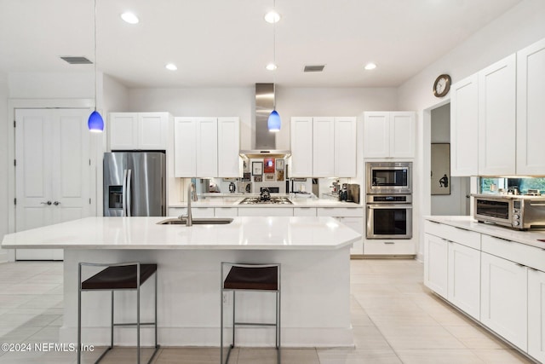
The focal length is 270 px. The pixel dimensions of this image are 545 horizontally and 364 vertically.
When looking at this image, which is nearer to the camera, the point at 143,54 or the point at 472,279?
the point at 472,279

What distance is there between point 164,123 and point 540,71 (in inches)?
173

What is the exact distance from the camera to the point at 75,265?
2.13 metres

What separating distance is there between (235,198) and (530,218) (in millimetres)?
3968

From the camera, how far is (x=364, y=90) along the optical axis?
4992 millimetres

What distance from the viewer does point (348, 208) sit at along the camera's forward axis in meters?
4.35

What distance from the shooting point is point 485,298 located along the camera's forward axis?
2.25 m

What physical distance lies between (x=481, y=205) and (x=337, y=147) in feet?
7.69

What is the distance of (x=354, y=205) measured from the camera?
171 inches

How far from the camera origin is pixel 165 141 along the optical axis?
437 centimetres

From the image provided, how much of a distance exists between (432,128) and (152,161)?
473 centimetres

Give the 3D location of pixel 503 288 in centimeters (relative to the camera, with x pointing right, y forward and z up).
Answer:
(176, 208, -81)

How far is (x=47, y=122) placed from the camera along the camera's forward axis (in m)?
4.25

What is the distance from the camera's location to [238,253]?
2.13 metres

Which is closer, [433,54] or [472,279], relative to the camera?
[472,279]

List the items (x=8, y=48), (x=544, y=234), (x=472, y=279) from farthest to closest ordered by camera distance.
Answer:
1. (x=8, y=48)
2. (x=472, y=279)
3. (x=544, y=234)

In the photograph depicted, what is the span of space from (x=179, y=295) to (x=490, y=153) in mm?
2903

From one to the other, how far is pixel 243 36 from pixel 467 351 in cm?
364

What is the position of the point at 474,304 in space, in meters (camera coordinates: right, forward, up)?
(1.76, 2.37, -1.07)

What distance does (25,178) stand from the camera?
4246mm

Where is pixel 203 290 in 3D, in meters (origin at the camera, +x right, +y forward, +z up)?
(-0.54, 2.13, -0.84)

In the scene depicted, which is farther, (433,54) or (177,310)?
(433,54)

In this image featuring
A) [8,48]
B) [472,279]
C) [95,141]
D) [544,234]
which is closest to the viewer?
[544,234]
